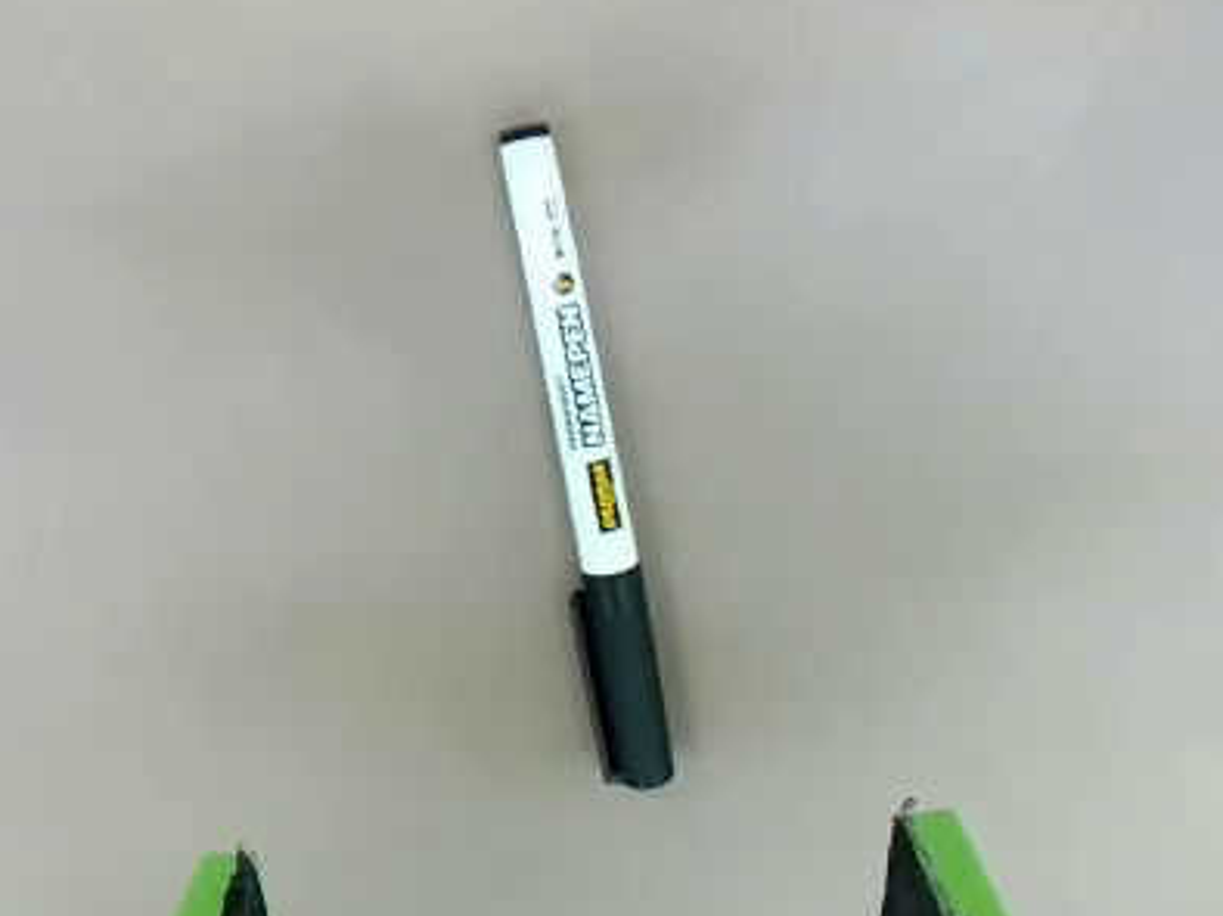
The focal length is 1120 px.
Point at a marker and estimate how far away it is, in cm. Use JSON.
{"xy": [582, 439], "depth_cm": 21.8}
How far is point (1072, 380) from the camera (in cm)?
21.2
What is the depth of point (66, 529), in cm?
23.6
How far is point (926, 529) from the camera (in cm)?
22.3
